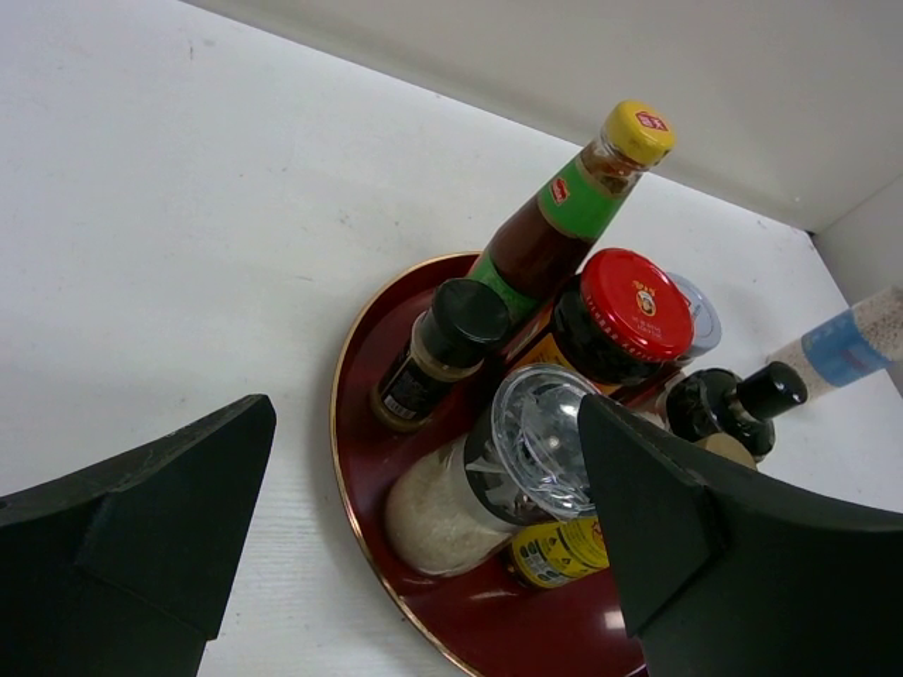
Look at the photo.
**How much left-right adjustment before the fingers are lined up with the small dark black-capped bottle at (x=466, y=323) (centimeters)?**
right: 1.6

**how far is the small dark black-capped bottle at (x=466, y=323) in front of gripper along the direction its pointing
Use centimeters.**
8.9

